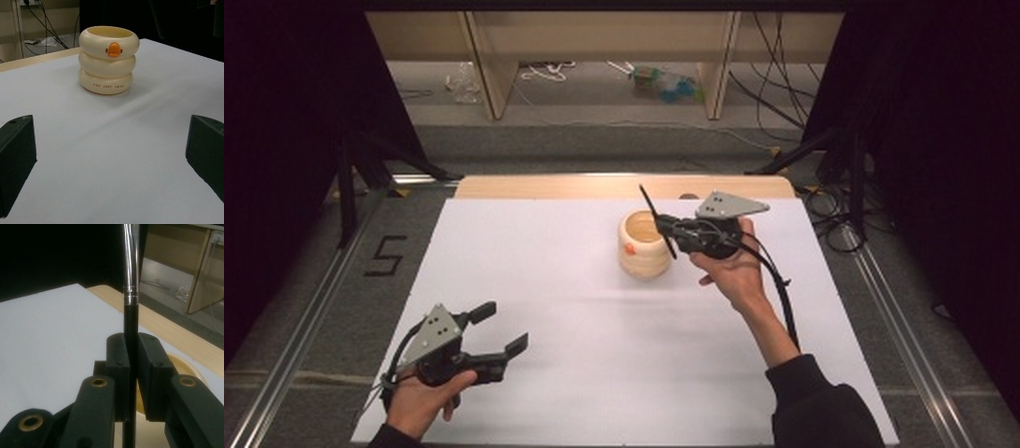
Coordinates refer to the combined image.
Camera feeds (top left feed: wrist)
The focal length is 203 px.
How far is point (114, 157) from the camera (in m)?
0.247
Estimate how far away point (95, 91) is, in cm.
36.3
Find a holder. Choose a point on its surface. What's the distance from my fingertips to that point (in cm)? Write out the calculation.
Where the fingertips would meet: pixel (112, 125), depth ≈ 11.4 cm
Holder: pixel (109, 61), depth ≈ 32.7 cm
Forward = object depth - fingertip depth = 32.7 - 11.4 = 21.3 cm
Right of the fingertips ≈ 1.4 cm
Down from the fingertips ≈ -9.0 cm
Straight-line distance = √(forward² + right² + down²) = √(21.3² + 1.4² + (-9.0)²) = 23.2 cm
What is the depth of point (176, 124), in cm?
31.0
